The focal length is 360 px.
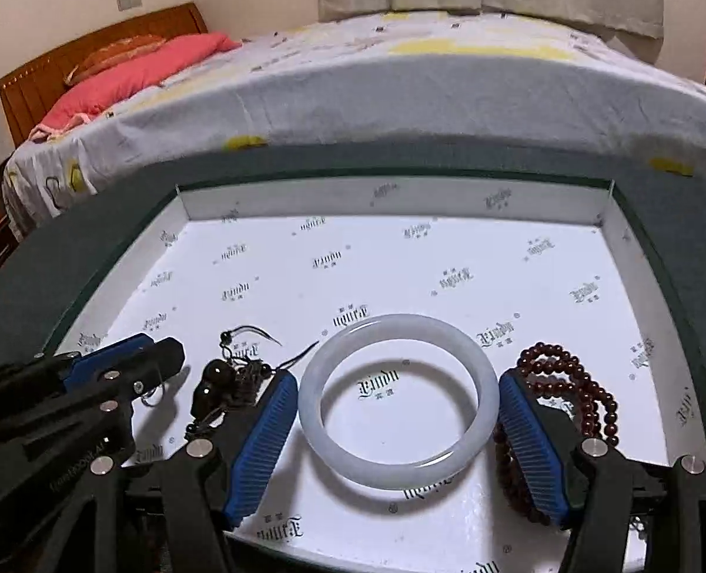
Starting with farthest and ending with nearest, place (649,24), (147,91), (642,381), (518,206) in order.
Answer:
1. (649,24)
2. (147,91)
3. (518,206)
4. (642,381)

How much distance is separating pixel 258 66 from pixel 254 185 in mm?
465

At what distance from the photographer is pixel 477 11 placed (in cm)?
119.1

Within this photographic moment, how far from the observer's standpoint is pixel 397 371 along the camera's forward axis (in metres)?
0.153

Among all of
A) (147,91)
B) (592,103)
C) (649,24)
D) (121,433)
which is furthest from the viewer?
(649,24)

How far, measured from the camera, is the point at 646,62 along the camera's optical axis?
1048mm

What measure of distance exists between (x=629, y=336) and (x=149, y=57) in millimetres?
1547

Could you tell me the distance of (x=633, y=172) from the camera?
0.907ft

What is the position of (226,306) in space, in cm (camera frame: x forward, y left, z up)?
(20.2, 7.4, -1.1)

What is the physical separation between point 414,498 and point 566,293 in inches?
5.00

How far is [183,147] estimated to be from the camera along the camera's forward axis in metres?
0.512

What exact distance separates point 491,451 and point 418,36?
67.5 centimetres

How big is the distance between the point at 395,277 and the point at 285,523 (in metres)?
0.134

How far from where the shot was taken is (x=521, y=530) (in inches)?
3.71

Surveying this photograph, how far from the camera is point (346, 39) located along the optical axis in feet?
2.249

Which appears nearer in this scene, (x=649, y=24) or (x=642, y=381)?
(x=642, y=381)

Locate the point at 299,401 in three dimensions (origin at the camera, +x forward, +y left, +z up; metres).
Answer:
(0.117, 0.019, -0.038)

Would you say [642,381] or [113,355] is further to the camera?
[113,355]

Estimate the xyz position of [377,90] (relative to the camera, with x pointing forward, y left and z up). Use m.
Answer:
(0.385, -0.024, 0.233)

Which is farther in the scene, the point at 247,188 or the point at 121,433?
the point at 247,188

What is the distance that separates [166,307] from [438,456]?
190 mm

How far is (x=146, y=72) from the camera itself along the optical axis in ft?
3.142

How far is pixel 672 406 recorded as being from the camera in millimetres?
99
